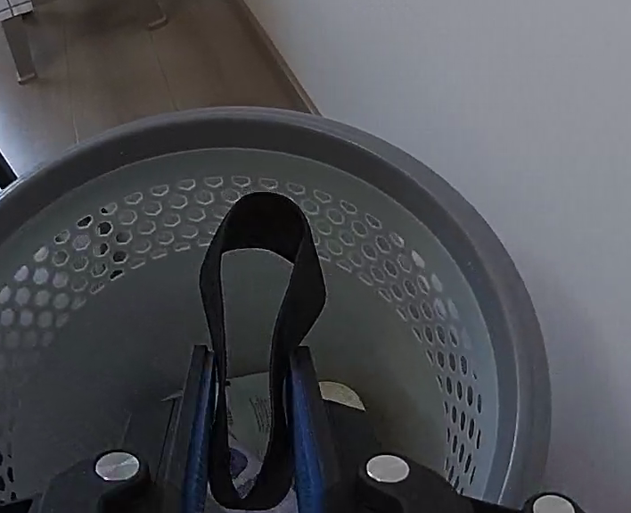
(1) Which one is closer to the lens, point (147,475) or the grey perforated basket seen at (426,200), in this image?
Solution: Point (147,475)
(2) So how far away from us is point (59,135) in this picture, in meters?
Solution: About 0.948 m
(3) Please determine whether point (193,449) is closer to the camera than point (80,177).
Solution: Yes
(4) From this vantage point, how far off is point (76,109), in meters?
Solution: About 0.980 m
